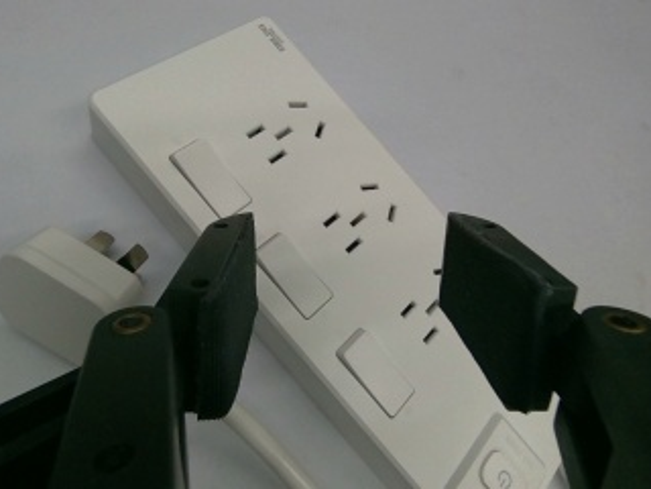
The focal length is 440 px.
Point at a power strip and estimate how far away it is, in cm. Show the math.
Pixel: (336, 235)
Opposite edges: (260, 339), (428, 200)
Span in the image = √((428 - 260)² + (339 - 200)²) = 218 px
Physical span ≈ 8.7 cm
Distance from the camera = focal length × physical span / span in the image = 440 × 8.7 / 218 = 17.6 cm
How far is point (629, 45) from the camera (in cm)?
32.9
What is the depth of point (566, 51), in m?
0.296
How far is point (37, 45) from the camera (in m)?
0.173
